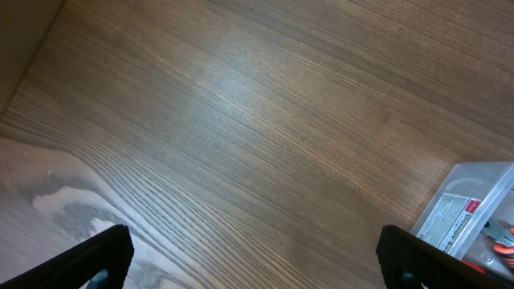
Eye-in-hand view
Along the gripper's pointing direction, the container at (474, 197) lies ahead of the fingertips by 4.6 inches.
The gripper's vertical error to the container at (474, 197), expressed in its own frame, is 2.8 inches down.
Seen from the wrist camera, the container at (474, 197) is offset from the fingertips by 7.6 inches to the right.
